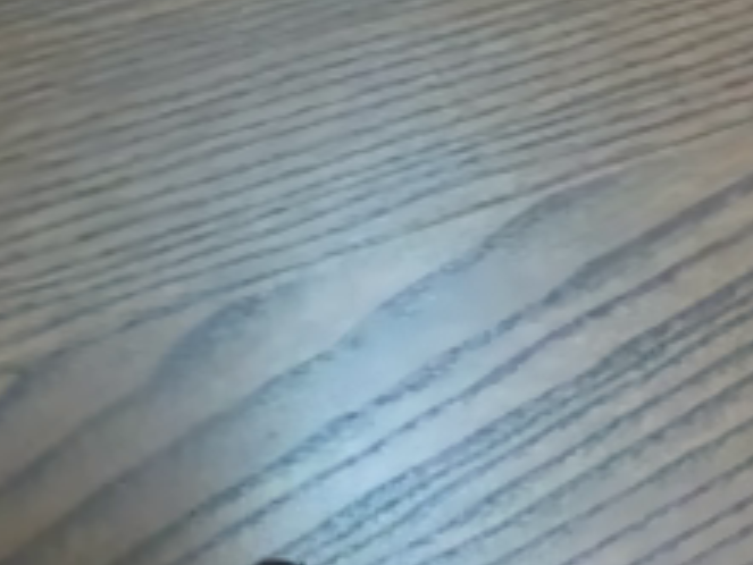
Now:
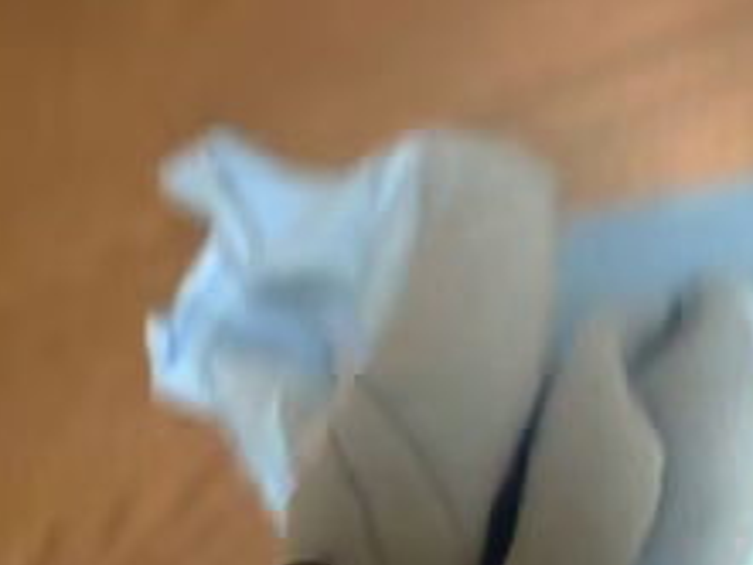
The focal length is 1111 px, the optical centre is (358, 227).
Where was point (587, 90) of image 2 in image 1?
out of view
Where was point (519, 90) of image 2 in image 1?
out of view
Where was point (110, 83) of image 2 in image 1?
out of view
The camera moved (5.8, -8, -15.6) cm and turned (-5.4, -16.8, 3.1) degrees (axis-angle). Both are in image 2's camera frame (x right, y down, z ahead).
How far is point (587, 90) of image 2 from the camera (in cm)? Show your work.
Match in image 1: out of view, so can't triangulate
Depth by eye ≈ 41.6 cm
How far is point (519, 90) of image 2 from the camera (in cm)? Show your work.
Match in image 1: out of view, so can't triangulate
Depth by eye ≈ 42.1 cm
